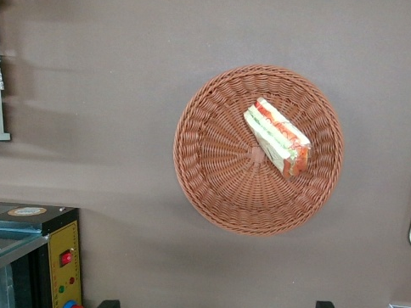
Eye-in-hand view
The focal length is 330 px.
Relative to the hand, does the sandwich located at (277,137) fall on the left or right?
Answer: right
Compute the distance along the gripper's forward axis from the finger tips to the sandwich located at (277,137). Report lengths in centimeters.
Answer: 37.2 centimeters
